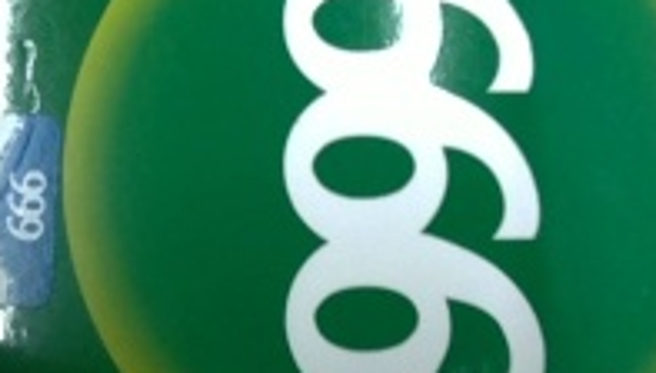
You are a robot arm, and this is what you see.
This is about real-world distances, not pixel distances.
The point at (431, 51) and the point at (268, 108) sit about 1.6 cm from each other.
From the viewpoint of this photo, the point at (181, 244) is 6.7 cm away.
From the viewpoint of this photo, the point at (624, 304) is 6.7 cm away.
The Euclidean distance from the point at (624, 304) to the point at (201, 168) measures 4.1 cm.
